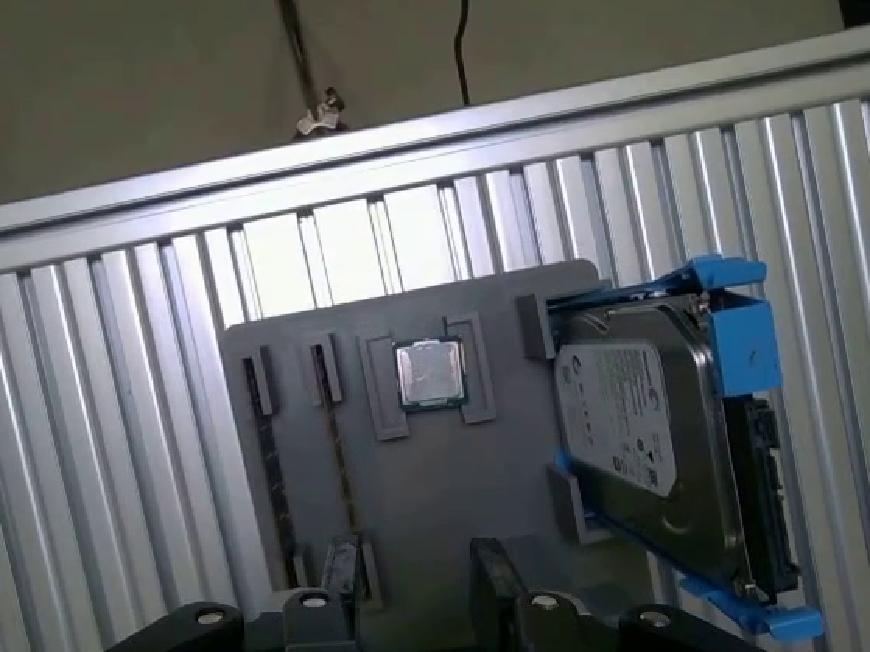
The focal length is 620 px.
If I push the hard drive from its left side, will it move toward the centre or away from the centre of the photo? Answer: Away from the centre.
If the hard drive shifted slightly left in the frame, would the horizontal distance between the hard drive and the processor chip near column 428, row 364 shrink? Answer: Yes.
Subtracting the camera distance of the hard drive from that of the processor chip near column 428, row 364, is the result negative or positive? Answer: Positive.
